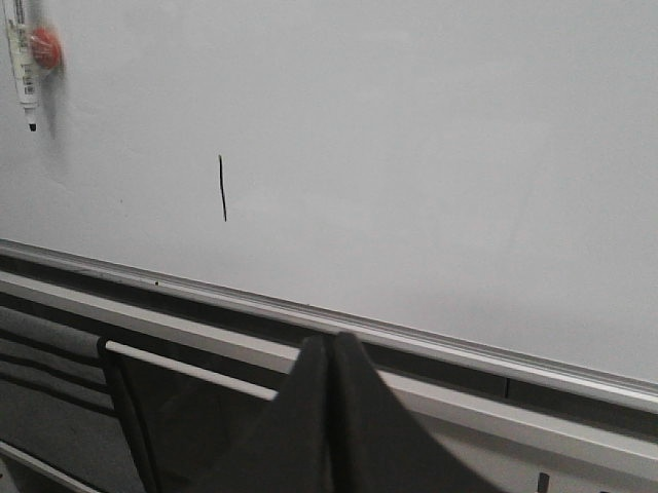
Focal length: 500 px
When you look at this picture and think about how far things are from the camera, which would you say is nearer, the spot at pixel [583, 260] or the spot at pixel [284, 314]? -> The spot at pixel [583, 260].
For the log: distance between the spot at pixel [284, 314] and the spot at pixel [302, 142] in centimetres? -> Around 14.4 centimeters.
Roughly how far is the spot at pixel [388, 96] from the spot at pixel [583, 260] in the actual scene in centimetres? -> Around 14.6 centimeters.
